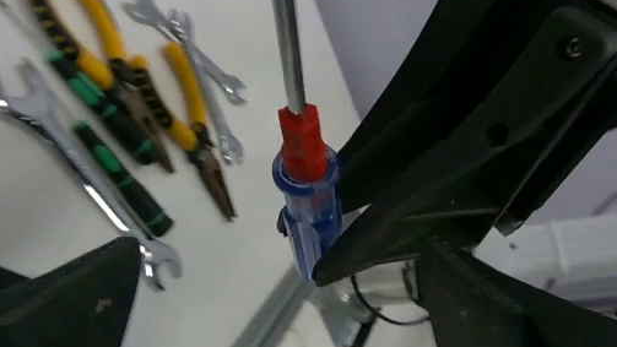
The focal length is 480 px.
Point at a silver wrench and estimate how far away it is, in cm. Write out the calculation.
Location: (232, 148)
Opposite edges: (175, 10), (237, 162)
Apparent size = √((237 - 175)² + (162 - 10)²) = 164 px
True size ≈ 15.0 cm
Distance from the camera = focal length × true size / apparent size = 480 × 15.0 / 164 = 43.9 cm
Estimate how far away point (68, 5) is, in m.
0.336
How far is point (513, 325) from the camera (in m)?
0.087
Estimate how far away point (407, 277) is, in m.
0.542
